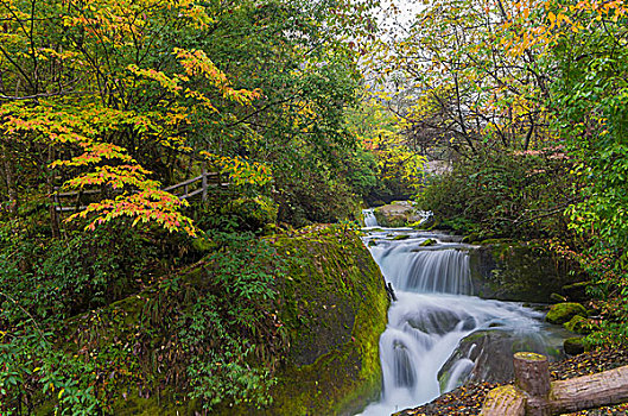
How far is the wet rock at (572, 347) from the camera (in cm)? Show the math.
Endpoints: (562, 346), (584, 346)
True span ≈ 32.0 cm
Apparent span = 584 - 562 = 22 px
Focal length ≈ 330 px
Distance = focal length * true span / apparent span = 330 * 32.0 / 22 = 480.0 cm
